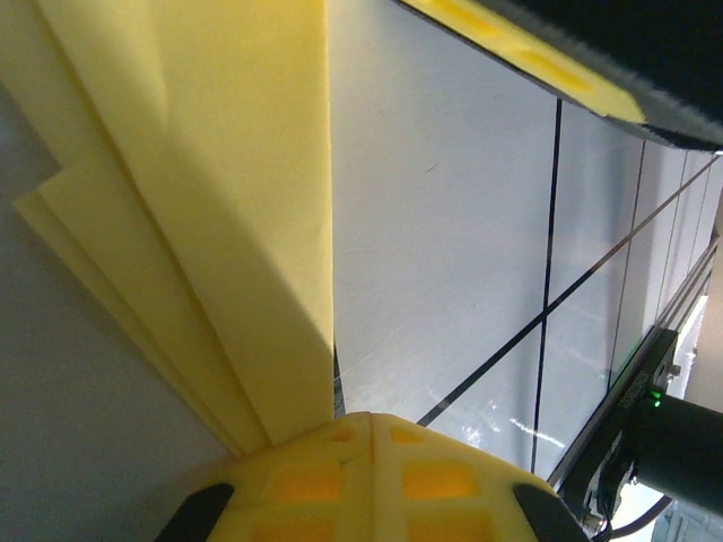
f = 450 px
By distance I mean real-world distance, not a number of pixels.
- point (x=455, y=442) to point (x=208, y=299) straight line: 4.8 centimetres
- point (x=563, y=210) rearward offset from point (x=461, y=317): 3.5 centimetres
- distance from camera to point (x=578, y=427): 23.3 centimetres
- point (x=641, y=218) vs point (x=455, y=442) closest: Point (x=455, y=442)
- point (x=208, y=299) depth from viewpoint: 6.3 centimetres
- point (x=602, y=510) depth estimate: 26.2 centimetres
